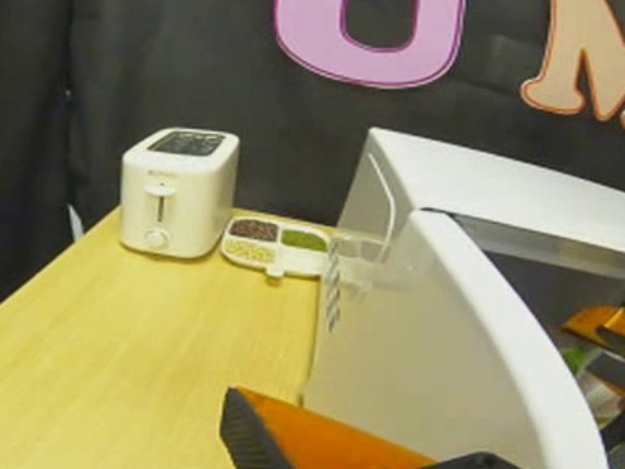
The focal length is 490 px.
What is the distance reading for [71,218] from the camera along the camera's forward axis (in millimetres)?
782

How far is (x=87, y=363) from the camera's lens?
374 mm

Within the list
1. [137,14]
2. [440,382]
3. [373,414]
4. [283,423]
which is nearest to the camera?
[283,423]

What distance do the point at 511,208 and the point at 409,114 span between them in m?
0.388

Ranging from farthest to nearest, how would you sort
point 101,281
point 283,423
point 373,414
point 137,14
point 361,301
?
point 137,14, point 101,281, point 361,301, point 373,414, point 283,423

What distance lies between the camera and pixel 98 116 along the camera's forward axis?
0.673 meters

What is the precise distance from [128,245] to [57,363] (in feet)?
0.773

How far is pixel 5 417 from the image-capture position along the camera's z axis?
0.286 metres

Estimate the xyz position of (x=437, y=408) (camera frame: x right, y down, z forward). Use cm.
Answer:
(7.1, 9.5, 22.4)

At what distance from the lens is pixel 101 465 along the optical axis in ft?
0.935

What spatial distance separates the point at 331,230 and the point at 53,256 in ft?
1.613

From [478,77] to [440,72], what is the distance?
61mm

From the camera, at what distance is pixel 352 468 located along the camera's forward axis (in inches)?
4.10

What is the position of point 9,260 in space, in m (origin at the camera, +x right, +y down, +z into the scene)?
(-0.476, 0.052, 0.650)

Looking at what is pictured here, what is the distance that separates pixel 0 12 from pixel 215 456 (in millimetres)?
633

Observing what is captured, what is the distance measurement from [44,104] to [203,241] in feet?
1.150

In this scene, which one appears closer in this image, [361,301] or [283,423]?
[283,423]

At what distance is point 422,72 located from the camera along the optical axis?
2.181 feet

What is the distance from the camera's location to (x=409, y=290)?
29.2cm

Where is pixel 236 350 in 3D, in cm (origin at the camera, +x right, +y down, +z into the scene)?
(-6.9, 12.9, 45.4)

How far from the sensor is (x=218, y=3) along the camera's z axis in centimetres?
63.6

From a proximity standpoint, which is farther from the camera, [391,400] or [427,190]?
[427,190]

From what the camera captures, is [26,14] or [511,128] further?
[511,128]
